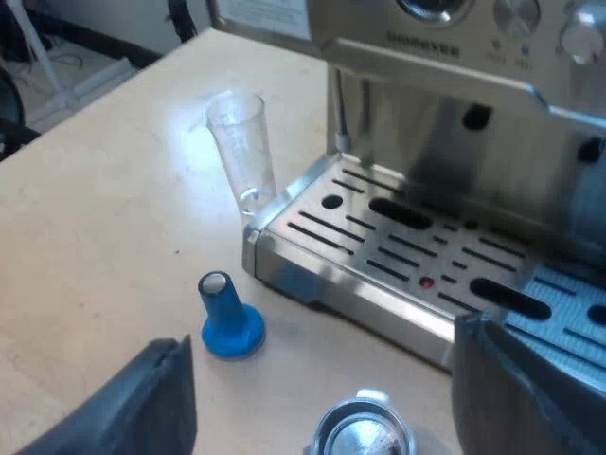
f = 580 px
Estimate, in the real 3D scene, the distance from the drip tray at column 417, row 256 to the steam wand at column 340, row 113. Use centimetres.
13.8

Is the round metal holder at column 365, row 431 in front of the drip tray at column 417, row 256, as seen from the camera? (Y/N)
Y.

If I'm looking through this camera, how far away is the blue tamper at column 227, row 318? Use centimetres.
44.9

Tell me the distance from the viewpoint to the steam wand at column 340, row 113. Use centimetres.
48.5

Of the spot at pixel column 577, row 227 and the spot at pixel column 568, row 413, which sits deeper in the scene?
spot at pixel column 577, row 227

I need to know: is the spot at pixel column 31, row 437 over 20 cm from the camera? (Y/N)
Y.

